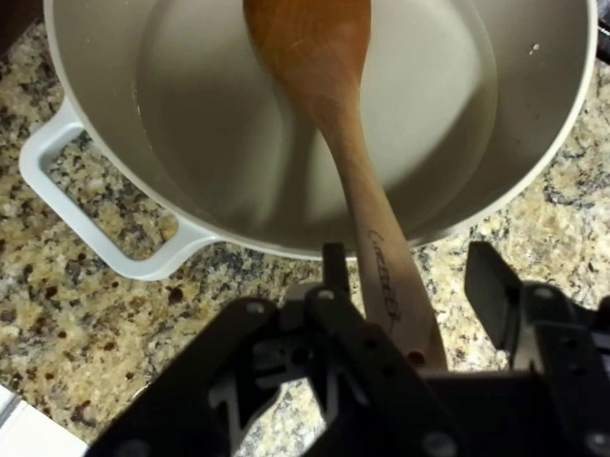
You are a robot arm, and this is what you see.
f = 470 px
Query: Check whether the distance from the camera to the point at (229,277) is below 20 inches. Return a boolean.
Result: true
Query: How far from the camera would you say the point at (462,124) is? Use a full sentence.
Result: Relative to the camera, the point at (462,124) sits at a depth of 12.0 inches.
Query: checking depth order, the spoon handle at pixel (387,278) or the point at (316,268) nearer the camera? Use a full sentence.
Result: Of the spoon handle at pixel (387,278) and the point at (316,268), nearest the camera position is the spoon handle at pixel (387,278).
Query: What's the 3D distance the spoon handle at pixel (387,278) to the point at (316,268)? Use a full sentence.
Result: The direct distance between the spoon handle at pixel (387,278) and the point at (316,268) works out to 5.3 inches.
Query: How far does the point at (151,49) lie from the point of view of this shot? Use a full sentence.
Result: From the viewpoint of this photo, the point at (151,49) is 11.7 inches away.
Query: please estimate depth for the point at (530,165)
Use a full sentence.
Result: The distance from the camera to the point at (530,165) is 8.0 inches.
Query: Judging from the image, how far is the point at (151,49) from the point at (530,165)? Use a full sentence.
Result: distance from the point at (151,49) to the point at (530,165) is roughly 9.2 inches
